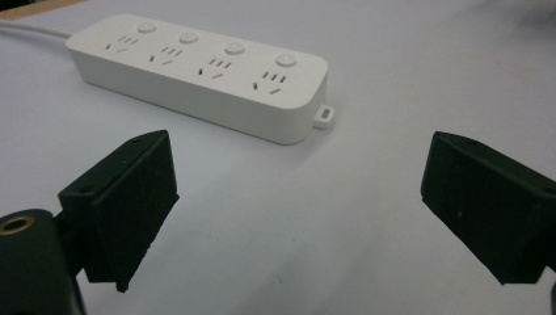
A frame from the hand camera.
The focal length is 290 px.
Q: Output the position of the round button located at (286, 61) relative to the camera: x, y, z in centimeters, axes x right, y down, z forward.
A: [0.6, -7.0, 20.5]
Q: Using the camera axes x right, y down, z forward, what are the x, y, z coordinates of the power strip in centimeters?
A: [-2.2, -4.9, 18.9]
